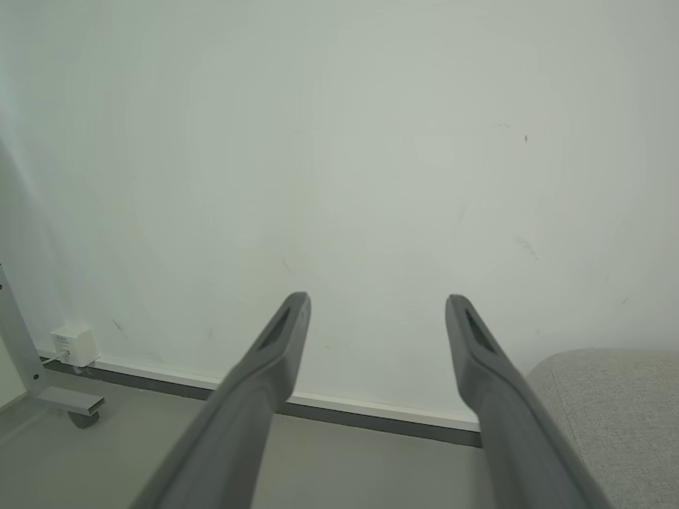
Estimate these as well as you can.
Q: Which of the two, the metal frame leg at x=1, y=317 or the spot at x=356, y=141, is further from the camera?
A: The farther one is the metal frame leg at x=1, y=317.
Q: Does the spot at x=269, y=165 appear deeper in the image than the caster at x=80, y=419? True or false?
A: False
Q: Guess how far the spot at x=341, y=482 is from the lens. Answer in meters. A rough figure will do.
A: I'd say 0.61 m.
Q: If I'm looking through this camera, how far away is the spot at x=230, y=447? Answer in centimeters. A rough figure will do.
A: Approximately 7 cm.
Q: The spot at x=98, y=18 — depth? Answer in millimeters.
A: It's about 652 mm away.
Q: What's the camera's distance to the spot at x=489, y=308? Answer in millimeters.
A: The depth is 563 mm.
